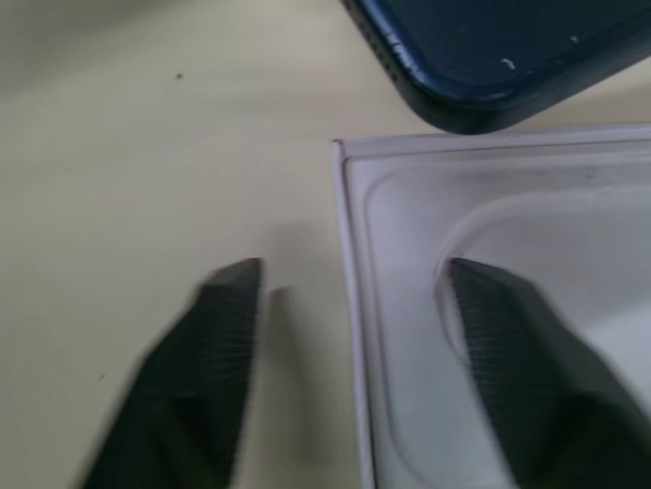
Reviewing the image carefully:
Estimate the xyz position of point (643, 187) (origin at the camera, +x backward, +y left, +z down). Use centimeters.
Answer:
(-11.9, -9.7, -1.7)

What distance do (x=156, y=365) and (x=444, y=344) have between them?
0.068 metres

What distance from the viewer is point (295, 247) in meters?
0.115

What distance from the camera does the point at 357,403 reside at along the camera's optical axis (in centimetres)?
9.7

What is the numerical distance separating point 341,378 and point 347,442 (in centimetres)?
1.5

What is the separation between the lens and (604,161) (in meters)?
0.122

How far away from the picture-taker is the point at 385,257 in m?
0.111

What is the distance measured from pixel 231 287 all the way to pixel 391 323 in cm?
4.6

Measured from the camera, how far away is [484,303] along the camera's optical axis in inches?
3.17

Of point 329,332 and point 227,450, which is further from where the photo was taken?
point 329,332

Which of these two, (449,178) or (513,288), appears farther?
(449,178)

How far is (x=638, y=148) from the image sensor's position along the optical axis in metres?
0.123

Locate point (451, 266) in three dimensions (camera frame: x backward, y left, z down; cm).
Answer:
(-9.5, -3.1, 0.5)

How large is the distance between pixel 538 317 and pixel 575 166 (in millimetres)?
76

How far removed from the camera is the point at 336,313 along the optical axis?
0.107 meters

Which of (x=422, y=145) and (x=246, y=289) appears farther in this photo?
(x=422, y=145)

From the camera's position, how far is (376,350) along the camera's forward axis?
0.335ft

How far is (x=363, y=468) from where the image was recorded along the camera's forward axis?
0.299ft

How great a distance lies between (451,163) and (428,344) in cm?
5.4

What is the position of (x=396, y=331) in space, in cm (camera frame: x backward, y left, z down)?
(-10.3, -1.9, 2.2)

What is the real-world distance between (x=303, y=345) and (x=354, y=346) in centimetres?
1.3
